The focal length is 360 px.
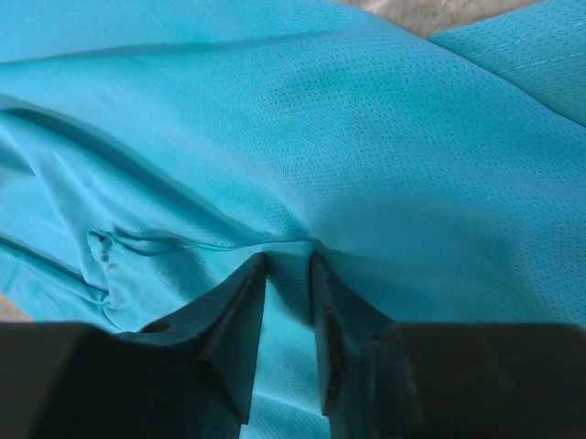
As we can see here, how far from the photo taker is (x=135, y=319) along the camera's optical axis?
0.665 feet

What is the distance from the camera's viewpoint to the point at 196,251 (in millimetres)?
173

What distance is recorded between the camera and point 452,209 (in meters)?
0.110

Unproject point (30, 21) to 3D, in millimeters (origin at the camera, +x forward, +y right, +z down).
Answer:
(171, -129, -94)

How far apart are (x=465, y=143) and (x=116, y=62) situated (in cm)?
14.2

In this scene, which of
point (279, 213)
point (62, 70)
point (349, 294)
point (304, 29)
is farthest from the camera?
point (62, 70)

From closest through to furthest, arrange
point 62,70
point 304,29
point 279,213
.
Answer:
point 304,29 < point 279,213 < point 62,70

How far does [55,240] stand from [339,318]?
0.234 m

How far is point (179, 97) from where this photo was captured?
139 mm

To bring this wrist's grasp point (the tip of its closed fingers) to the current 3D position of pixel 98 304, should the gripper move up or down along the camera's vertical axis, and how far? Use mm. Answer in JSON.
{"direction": "down", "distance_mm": 34}

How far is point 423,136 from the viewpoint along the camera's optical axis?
103 mm

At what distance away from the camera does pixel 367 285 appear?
0.139m

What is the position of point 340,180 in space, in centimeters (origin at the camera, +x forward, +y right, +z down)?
(11.8, 1.3, -1.2)

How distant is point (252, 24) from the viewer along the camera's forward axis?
0.419 feet

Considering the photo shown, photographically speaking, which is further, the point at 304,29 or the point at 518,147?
the point at 304,29

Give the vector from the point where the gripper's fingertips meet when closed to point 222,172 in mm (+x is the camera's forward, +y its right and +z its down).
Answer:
(3, -27, -38)

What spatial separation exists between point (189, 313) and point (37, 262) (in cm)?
22.1

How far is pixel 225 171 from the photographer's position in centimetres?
15.1

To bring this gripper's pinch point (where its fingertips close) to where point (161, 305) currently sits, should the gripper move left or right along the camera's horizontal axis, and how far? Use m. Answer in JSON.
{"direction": "left", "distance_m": 0.067}

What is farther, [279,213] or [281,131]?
[279,213]

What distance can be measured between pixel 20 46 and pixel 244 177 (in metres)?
0.141

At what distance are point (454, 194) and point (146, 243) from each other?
14.4 centimetres

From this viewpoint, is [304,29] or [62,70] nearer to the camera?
[304,29]

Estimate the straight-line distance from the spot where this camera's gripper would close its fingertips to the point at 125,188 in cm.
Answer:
8.8

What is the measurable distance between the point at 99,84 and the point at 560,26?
170 millimetres

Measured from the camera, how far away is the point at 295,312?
0.507ft

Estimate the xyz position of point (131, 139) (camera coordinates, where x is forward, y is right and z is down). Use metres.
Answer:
(0.170, -0.080, -0.037)
